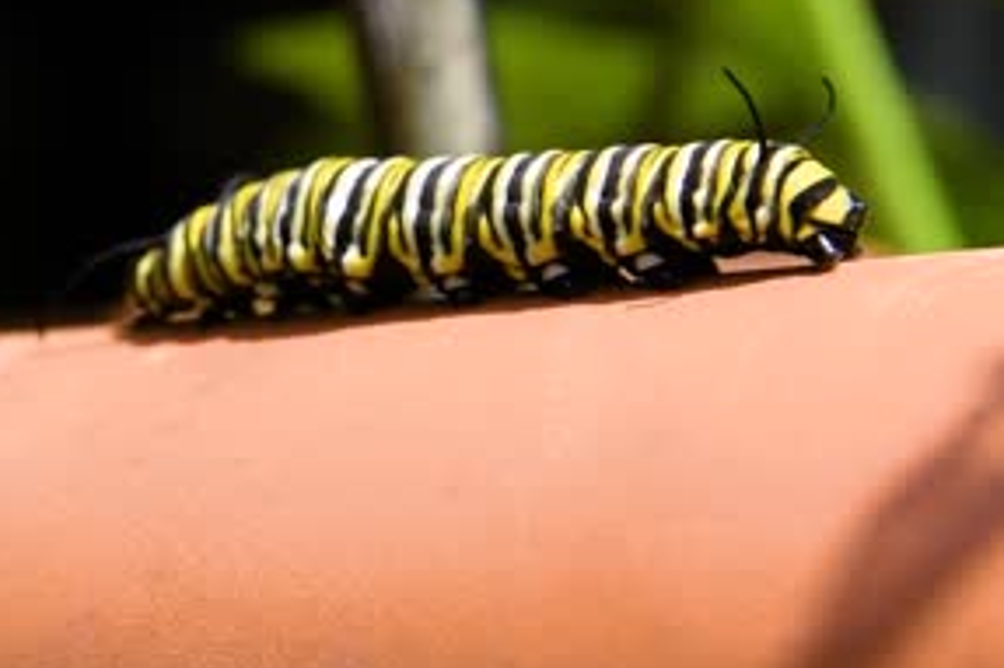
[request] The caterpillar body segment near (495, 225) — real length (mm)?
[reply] 40 mm.
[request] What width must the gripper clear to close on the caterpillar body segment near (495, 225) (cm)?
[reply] 0.7 cm.
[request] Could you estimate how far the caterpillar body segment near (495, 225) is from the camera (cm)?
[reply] 20.0 cm.
